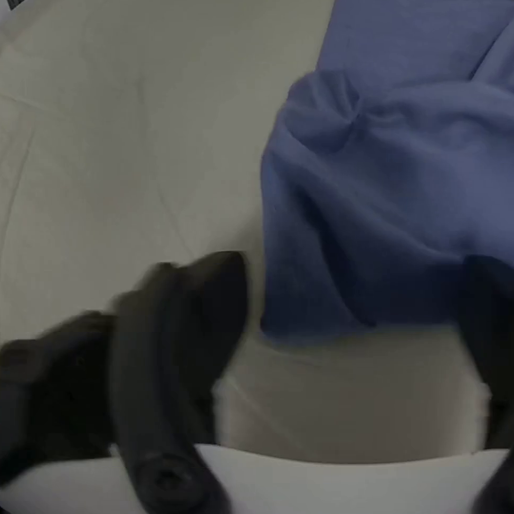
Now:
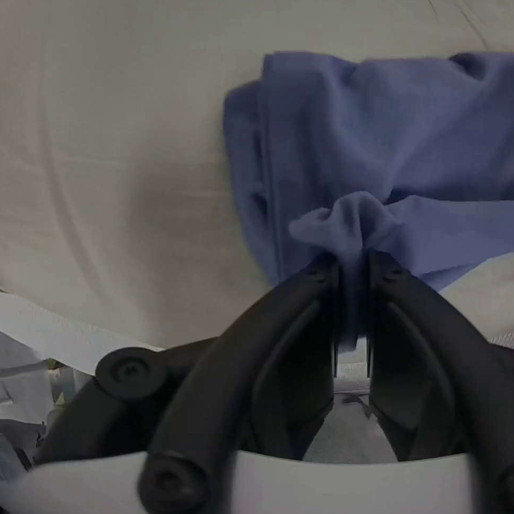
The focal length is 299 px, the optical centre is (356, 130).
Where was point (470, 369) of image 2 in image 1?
on the gripper
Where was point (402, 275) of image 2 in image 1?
on the gripper
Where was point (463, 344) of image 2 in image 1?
on the gripper
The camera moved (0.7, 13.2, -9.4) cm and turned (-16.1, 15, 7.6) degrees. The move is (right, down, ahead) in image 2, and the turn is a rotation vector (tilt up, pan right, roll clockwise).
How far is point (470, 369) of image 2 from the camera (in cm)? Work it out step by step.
Same point in image 1: it moves with the camera, so can't triangulate
Estimated depth: about 4.7 cm
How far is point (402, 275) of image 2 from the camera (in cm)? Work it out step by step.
Same point in image 1: it moves with the camera, so can't triangulate
Estimated depth: about 8.7 cm
